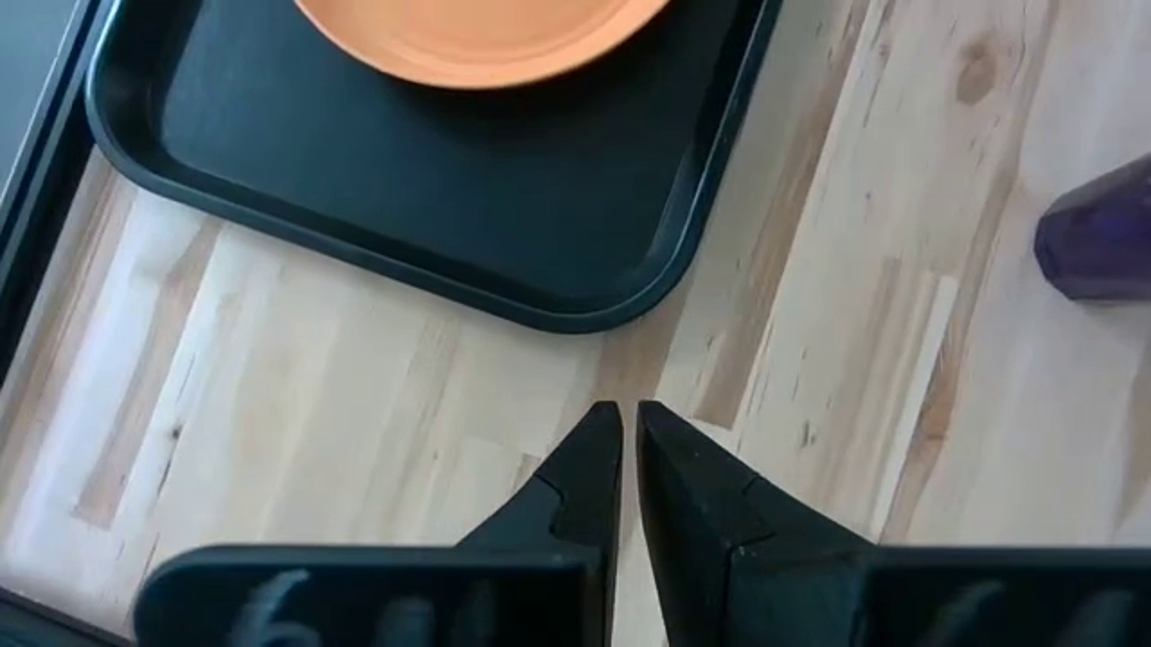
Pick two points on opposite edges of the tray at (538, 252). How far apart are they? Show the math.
Actual size: about 33.3 cm
Edge pixels: (115, 167), (723, 167)
Apparent size = 723 - 115 = 608 px
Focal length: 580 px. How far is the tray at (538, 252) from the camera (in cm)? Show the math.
Distance from the camera = focal length * actual size / apparent size = 580 * 33.3 / 608 = 31.8 cm
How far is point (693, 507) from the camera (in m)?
0.070
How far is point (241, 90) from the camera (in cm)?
34.1
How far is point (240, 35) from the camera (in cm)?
34.3
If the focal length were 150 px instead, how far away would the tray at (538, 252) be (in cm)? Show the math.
Distance from the camera = focal length * actual size / apparent size = 150 * 33.3 / 608 = 8.2 cm
